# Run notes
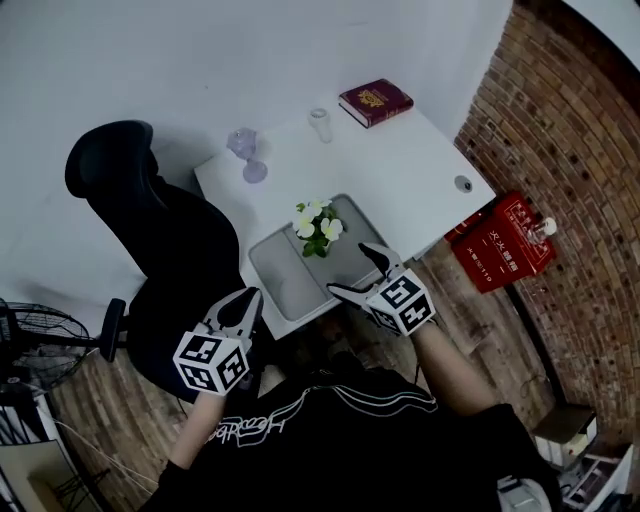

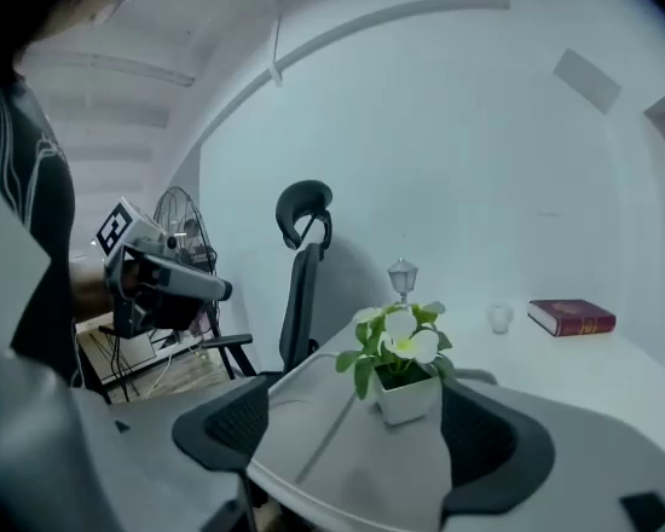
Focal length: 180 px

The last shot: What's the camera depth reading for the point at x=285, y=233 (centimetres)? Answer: approx. 37.9 centimeters
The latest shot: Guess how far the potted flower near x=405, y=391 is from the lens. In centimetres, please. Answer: approx. 14.1 centimeters
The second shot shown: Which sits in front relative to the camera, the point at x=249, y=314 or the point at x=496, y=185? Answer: the point at x=496, y=185
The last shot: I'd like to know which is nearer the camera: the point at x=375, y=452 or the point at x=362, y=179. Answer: the point at x=375, y=452
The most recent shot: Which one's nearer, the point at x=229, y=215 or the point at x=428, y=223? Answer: the point at x=428, y=223
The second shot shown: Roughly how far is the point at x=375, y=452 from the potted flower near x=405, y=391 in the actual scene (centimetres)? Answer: approx. 7.2 centimeters
